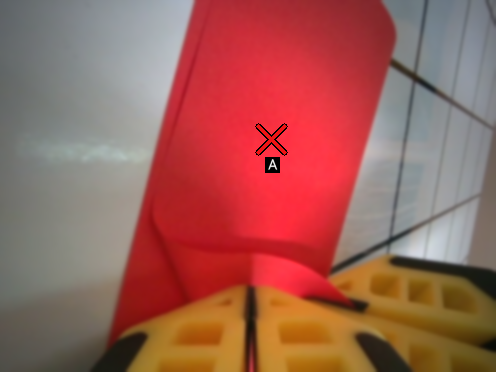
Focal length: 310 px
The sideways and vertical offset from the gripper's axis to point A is 1 cm right and 4 cm up.
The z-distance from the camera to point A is 9 cm.
